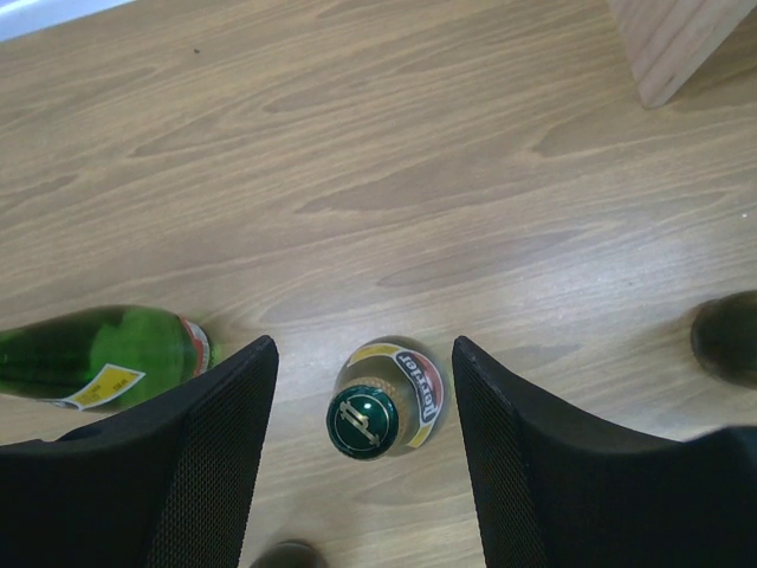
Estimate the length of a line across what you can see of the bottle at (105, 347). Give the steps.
Physical size ≈ 5.8 cm
Endpoints: (105, 307), (105, 410)
Size in pixels = 410 − 307 = 103 px
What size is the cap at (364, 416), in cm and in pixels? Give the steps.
Physical size ≈ 2.4 cm
Endpoints: (354, 457), (372, 385)
Size in pixels = √((372 − 354)² + (457 − 385)²) = 74 px
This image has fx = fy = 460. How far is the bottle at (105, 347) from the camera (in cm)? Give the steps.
Depth = focal length × physical size ÷ size in pixels = 460 × 5.8 ÷ 103 = 25.9 cm
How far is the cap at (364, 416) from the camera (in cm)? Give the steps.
Depth = focal length × physical size ÷ size in pixels = 460 × 2.4 ÷ 74 = 14.9 cm
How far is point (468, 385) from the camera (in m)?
0.120
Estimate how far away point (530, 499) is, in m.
0.072
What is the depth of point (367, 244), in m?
0.357
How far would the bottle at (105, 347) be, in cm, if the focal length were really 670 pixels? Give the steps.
Depth = focal length × physical size ÷ size in pixels = 670 × 5.8 ÷ 103 = 37.7 cm
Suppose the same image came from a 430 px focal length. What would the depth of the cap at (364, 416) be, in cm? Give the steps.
Depth = focal length × physical size ÷ size in pixels = 430 × 2.4 ÷ 74 = 13.9 cm
